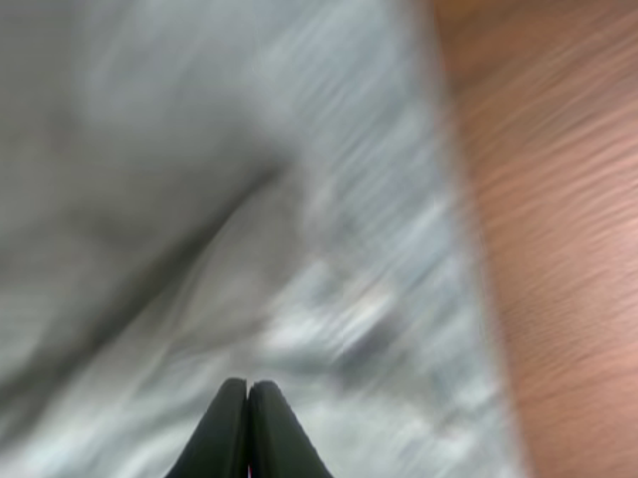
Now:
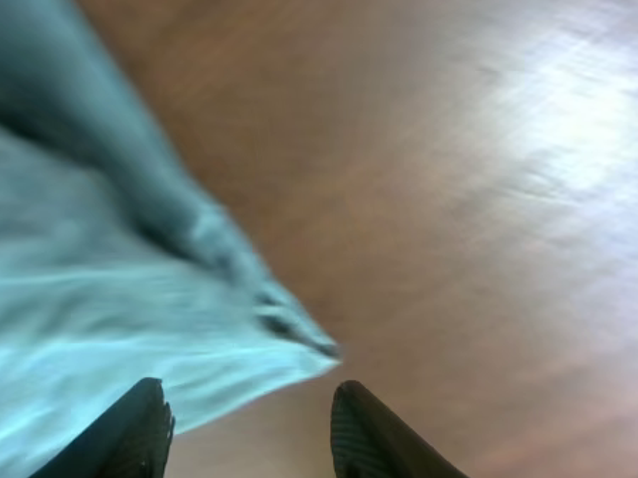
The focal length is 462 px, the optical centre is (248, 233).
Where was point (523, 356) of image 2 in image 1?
out of view
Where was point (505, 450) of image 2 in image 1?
out of view
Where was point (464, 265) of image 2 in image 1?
out of view
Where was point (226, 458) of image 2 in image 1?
out of view
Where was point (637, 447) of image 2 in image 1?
out of view
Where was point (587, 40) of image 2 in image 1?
out of view
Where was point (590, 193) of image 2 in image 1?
out of view
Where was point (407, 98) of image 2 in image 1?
out of view
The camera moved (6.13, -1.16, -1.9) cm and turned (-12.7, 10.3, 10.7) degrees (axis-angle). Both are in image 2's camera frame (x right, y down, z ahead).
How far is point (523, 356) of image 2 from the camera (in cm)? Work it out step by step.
In image 1: out of view, so can't triangulate
Estimated depth ≈ 16.4 cm
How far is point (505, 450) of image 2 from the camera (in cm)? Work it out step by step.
In image 1: out of view, so can't triangulate
Estimated depth ≈ 19.6 cm
